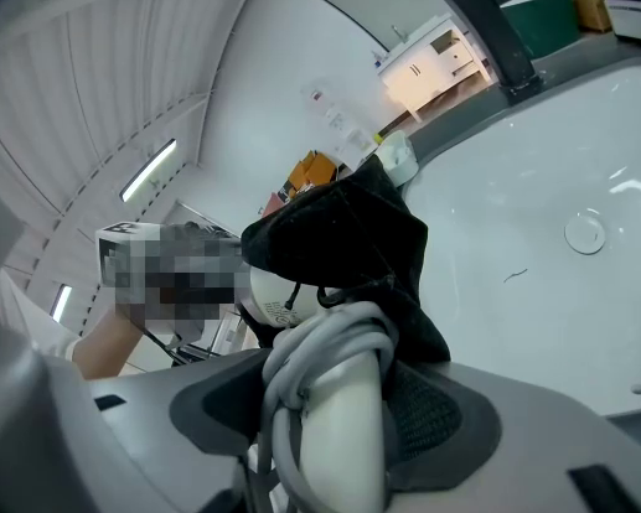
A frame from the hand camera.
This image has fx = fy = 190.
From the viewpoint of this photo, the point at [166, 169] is 3.098 m away.
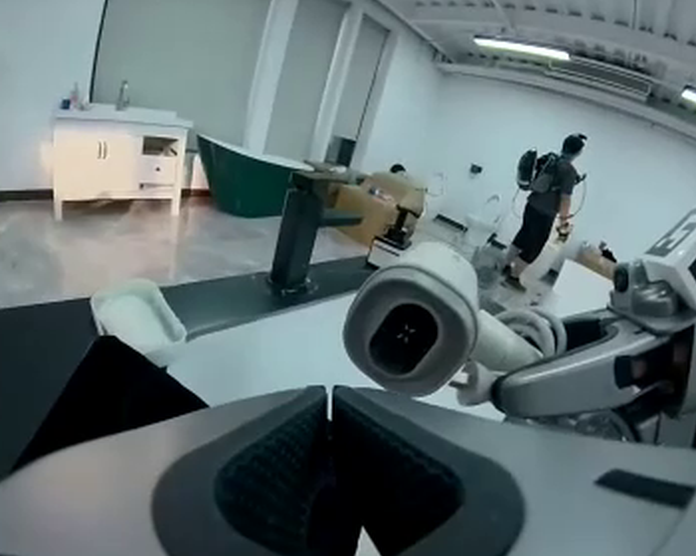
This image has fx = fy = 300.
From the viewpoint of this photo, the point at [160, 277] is 1.572 m away.
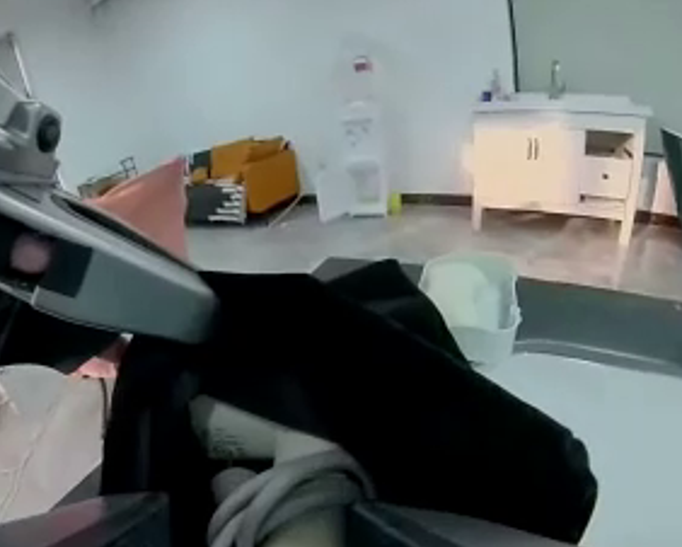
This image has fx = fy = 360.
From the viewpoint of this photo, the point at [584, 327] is 0.291 m away.
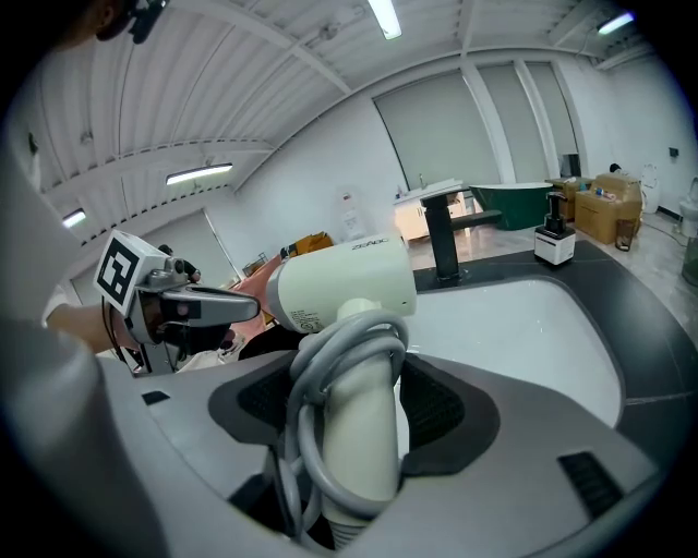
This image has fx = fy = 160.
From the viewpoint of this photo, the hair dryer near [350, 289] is 0.101 m away.
